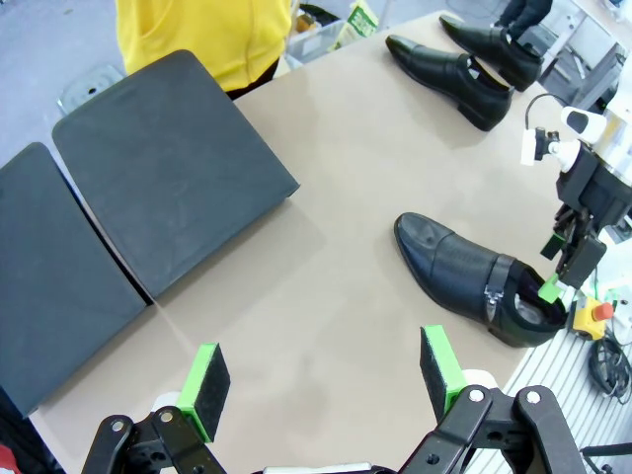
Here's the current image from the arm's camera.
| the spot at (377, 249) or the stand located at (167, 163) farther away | The spot at (377, 249). |
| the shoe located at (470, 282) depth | 42.4 cm. |
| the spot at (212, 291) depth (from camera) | 42.3 cm. |
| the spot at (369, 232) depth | 48.9 cm. |
